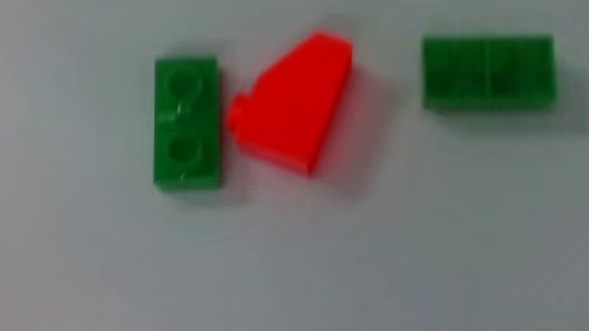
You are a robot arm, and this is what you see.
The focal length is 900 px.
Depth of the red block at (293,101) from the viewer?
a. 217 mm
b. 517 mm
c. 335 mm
a. 217 mm
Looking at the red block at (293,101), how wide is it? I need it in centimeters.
2.2 cm
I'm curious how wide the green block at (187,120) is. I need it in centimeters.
1.6 cm
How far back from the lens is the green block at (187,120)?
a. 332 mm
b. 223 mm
b. 223 mm
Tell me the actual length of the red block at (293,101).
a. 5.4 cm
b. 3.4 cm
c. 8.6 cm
b. 3.4 cm
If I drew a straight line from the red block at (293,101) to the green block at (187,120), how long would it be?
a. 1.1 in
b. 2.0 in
a. 1.1 in
